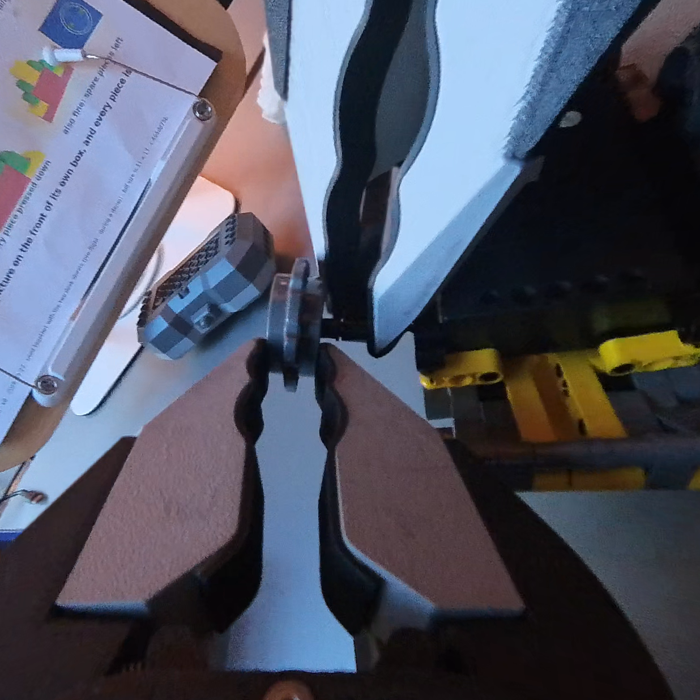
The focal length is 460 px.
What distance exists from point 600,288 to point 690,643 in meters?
0.096

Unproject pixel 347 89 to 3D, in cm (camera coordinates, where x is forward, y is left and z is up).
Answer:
(12.1, 0.2, 6.3)

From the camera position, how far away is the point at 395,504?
0.079 m

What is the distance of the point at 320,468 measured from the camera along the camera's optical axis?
0.211 m

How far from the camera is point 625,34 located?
8.8 cm

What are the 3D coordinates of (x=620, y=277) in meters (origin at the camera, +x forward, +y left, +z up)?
(0.130, -0.068, 0.017)

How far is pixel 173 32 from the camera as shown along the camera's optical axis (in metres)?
0.294

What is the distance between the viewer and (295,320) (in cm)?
12.7

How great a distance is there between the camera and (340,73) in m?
0.118

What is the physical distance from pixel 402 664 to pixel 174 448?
0.056 metres

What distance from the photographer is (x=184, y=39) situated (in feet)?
0.972

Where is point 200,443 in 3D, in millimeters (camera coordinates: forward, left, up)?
(88, 31, -20)

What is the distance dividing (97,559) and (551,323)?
12.1cm

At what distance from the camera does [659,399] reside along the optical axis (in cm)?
13.1

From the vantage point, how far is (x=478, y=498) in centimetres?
8.2
